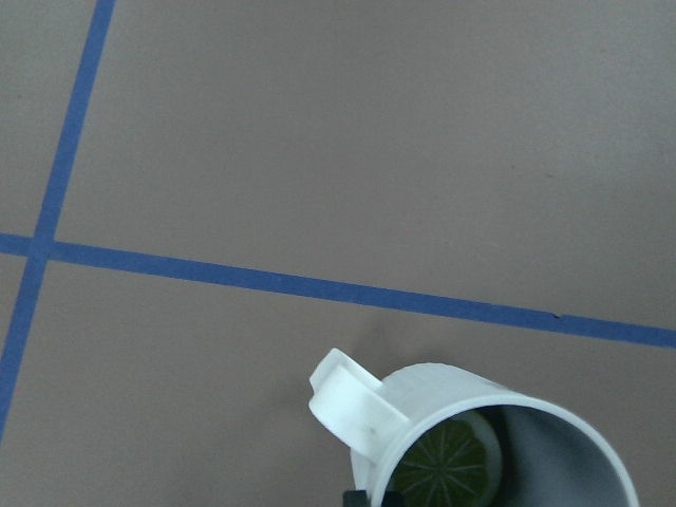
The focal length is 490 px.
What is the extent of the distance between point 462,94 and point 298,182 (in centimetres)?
11.1

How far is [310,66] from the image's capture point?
28.5 centimetres

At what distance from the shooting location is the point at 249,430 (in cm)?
24.7

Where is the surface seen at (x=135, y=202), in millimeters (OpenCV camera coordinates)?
(-108, -29, 263)

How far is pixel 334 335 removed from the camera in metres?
0.259

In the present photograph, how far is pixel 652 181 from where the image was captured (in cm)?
28.9

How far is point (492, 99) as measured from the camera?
0.953ft

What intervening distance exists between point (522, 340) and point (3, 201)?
0.937 ft

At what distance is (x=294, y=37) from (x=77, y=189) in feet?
0.486

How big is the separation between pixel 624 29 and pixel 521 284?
18.0cm

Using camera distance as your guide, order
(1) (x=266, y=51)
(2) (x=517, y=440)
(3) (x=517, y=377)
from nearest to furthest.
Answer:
(2) (x=517, y=440) < (3) (x=517, y=377) < (1) (x=266, y=51)

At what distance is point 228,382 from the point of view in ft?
0.822

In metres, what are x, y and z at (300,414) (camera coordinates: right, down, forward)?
(-0.019, 0.081, 0.251)

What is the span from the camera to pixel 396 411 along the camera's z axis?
16.5cm

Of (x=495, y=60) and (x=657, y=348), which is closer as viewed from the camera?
(x=657, y=348)

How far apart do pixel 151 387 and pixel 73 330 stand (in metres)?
0.049

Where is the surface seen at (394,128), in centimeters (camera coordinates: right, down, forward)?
(3.2, -7.4, 28.2)

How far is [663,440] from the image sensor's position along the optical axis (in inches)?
10.37

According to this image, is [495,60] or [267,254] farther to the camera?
[495,60]

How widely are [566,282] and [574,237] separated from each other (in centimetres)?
2.7

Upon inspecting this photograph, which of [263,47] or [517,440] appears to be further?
[263,47]

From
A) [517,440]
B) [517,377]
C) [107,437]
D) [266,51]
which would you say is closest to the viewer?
[517,440]

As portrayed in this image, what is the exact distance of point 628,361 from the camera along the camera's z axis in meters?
0.269
